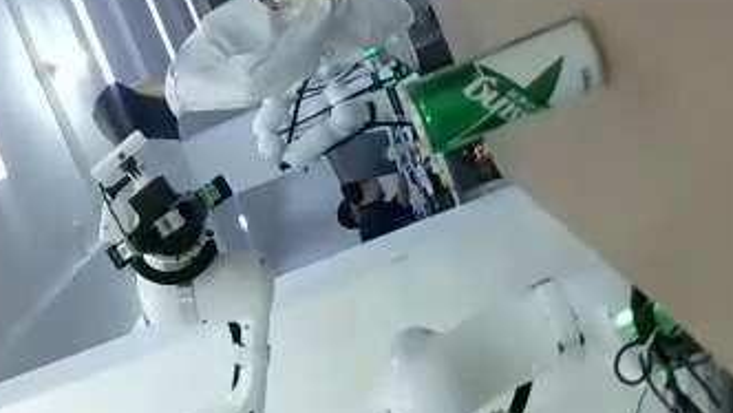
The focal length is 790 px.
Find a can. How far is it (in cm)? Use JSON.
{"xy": [453, 104], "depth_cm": 50.7}
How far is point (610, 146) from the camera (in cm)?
54.5
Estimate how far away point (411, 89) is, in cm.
51.5
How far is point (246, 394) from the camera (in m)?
1.031
